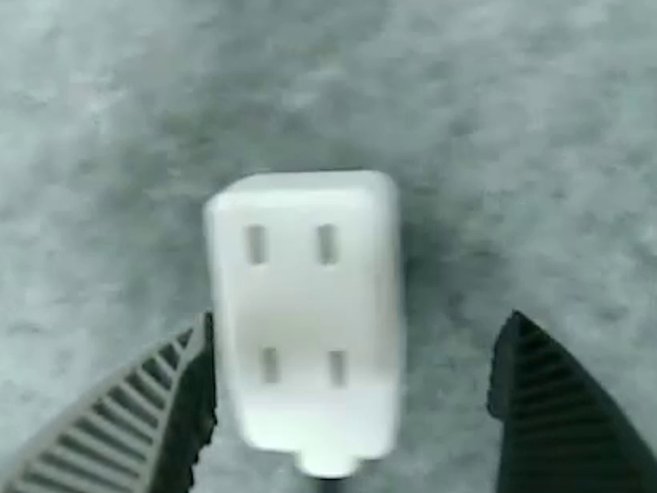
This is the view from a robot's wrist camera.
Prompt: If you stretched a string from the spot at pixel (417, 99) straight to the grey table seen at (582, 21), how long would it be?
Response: 1.2 inches

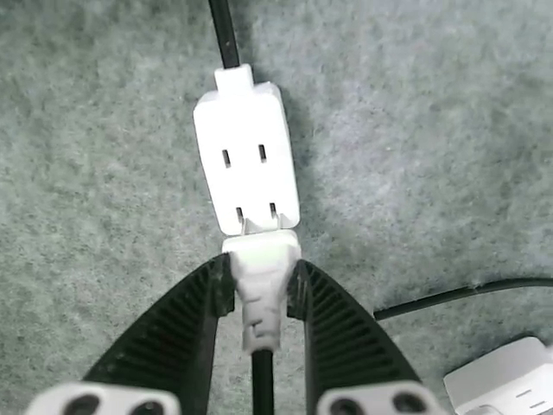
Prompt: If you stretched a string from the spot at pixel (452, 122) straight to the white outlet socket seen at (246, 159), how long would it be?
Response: 2.9 inches

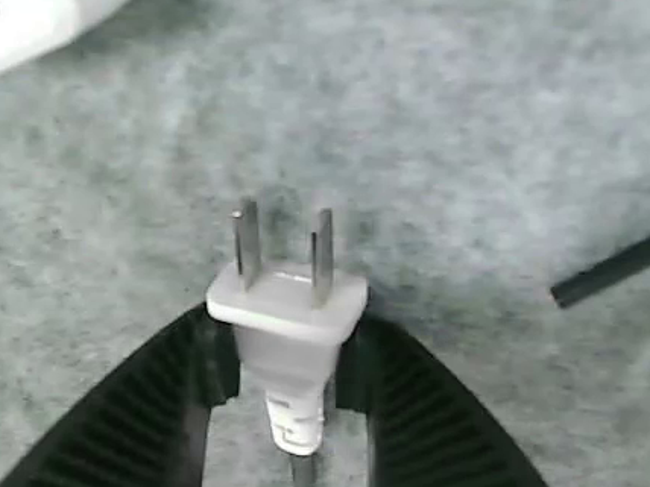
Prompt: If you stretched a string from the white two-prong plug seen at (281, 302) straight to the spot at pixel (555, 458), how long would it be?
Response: 2.3 inches

